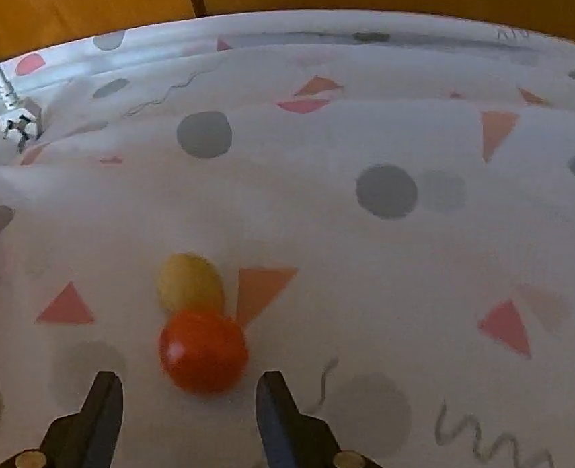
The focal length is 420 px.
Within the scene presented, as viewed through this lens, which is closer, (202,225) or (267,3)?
(202,225)

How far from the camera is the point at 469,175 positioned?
0.200m

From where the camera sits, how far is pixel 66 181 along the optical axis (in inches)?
8.17

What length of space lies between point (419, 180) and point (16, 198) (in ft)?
0.736

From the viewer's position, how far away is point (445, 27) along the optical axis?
29.5cm

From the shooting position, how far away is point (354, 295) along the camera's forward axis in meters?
0.161

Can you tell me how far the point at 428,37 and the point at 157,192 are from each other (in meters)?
0.253

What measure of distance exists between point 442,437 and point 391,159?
0.134 m

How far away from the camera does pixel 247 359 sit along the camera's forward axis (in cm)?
13.0

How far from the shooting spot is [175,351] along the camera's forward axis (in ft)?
0.409

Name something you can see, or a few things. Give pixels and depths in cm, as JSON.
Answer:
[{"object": "yellowish fruit", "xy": [189, 281], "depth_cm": 14.4}, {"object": "red tomato", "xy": [202, 351], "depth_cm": 12.3}]

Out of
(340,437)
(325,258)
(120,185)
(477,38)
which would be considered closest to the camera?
(340,437)

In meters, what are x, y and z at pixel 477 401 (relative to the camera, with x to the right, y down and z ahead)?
(0.071, 0.056, 0.128)

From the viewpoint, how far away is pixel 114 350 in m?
0.144

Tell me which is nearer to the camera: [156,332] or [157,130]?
[156,332]

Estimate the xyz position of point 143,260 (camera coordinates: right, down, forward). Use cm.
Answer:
(-6.3, 1.1, 17.4)

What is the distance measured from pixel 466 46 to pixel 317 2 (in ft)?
0.418

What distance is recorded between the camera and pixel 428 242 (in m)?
0.176
